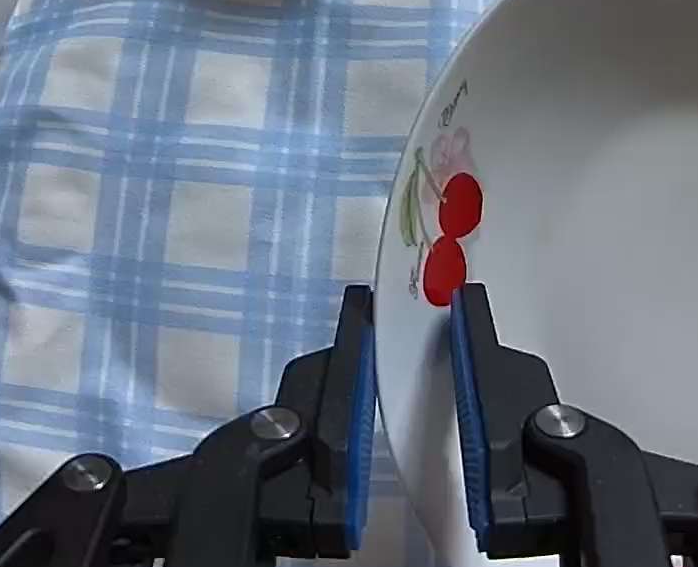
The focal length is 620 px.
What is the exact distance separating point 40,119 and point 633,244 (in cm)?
19.9

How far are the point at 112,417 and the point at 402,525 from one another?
10.1 cm

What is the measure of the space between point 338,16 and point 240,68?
4.2cm

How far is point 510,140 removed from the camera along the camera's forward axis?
131 millimetres

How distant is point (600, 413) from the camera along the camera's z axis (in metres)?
0.14

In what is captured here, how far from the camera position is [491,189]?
0.13 m

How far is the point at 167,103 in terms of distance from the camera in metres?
0.21

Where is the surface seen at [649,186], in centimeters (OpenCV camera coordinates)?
(7.5, -2.2, 14.1)

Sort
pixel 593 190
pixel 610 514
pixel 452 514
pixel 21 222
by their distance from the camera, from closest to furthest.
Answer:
pixel 610 514
pixel 452 514
pixel 593 190
pixel 21 222

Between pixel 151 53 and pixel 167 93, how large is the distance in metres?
0.02

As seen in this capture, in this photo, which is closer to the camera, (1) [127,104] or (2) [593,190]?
(2) [593,190]

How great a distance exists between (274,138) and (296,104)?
15 mm

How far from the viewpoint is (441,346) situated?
125 millimetres

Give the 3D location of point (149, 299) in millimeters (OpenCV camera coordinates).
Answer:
(-68, 8, 204)

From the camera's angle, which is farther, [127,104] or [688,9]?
[127,104]

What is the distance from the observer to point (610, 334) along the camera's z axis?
14.1 cm

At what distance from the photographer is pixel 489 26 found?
0.11 meters

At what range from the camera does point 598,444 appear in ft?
0.25

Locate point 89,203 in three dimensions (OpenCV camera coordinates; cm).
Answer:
(-9.1, -2.4, 20.3)

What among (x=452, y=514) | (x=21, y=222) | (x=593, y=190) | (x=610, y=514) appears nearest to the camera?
(x=610, y=514)

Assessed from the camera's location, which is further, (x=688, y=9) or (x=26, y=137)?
(x=26, y=137)

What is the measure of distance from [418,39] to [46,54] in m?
0.14

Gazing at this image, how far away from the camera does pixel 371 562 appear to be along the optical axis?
190 mm
